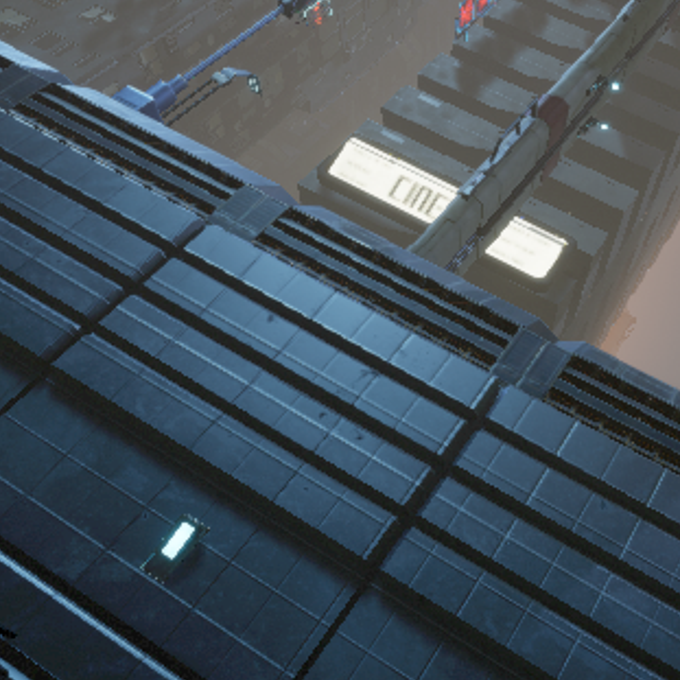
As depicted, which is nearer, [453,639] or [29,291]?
[453,639]

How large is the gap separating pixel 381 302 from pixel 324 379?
2.36m

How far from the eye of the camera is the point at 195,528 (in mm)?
9946

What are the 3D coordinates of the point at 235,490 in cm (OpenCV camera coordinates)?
(-144, 220, 1034)

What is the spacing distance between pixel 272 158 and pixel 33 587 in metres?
79.0

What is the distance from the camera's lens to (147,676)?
28.7 ft

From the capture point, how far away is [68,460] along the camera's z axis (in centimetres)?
1091

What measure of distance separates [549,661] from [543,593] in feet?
2.92

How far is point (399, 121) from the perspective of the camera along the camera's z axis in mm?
33214

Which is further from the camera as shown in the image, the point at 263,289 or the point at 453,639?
the point at 263,289

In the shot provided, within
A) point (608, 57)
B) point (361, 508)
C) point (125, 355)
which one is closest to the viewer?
point (361, 508)

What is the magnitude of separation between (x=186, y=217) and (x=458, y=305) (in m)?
4.93

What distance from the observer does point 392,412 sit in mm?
10588

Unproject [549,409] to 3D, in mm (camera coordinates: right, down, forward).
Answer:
(3226, 1069, 10328)

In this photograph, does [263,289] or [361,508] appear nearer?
[361,508]

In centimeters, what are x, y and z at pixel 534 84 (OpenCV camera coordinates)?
(953, -1222, 3429)

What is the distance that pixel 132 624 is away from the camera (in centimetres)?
937

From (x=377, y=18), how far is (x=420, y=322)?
51.6m

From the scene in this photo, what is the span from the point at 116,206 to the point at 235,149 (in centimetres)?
4206

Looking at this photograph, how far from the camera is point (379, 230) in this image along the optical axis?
29.3m

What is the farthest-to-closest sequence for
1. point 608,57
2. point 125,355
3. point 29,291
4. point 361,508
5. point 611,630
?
point 608,57 > point 29,291 > point 125,355 > point 361,508 > point 611,630

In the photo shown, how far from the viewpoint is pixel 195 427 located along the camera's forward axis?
10780 mm

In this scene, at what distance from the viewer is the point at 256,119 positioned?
51.9 metres
